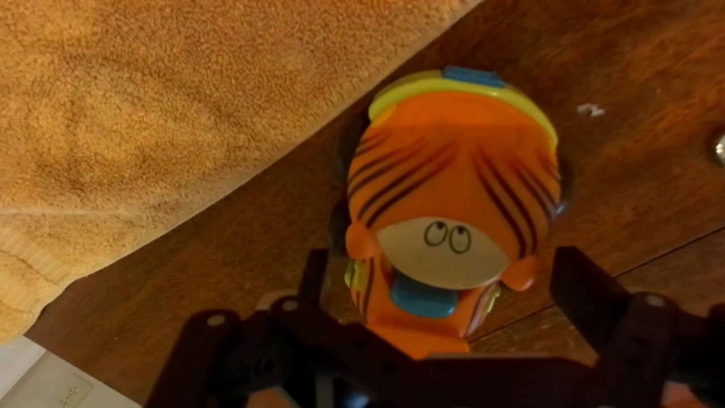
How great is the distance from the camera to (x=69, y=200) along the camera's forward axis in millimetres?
229

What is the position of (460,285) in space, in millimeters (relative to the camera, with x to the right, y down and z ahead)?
(32, 27, 143)

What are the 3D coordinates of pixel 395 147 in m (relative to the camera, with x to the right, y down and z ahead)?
(0.011, -0.022, 0.151)

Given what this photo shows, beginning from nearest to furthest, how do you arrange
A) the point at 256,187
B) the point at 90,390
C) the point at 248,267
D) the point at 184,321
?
1. the point at 256,187
2. the point at 248,267
3. the point at 184,321
4. the point at 90,390

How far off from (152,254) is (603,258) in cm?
26.2

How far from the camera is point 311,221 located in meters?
0.230

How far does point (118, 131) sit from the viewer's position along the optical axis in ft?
0.671

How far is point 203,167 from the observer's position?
0.693 feet

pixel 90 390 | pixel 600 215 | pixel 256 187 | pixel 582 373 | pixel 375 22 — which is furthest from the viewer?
pixel 90 390

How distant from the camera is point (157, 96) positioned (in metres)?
0.191

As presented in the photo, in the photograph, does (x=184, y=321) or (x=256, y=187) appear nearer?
(x=256, y=187)

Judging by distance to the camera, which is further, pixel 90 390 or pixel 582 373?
pixel 90 390

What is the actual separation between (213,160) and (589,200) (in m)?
0.182

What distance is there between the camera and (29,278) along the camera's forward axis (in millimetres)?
272

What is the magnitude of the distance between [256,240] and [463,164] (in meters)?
0.147

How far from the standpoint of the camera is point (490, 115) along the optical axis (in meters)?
0.145

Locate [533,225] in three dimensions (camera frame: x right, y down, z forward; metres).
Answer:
(0.057, 0.006, 0.141)

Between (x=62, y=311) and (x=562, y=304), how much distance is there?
335 mm

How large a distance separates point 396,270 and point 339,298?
0.379ft

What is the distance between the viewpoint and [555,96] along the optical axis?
0.558 ft

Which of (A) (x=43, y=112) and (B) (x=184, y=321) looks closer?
(A) (x=43, y=112)

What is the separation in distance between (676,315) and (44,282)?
0.339 metres

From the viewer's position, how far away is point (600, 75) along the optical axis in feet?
0.538
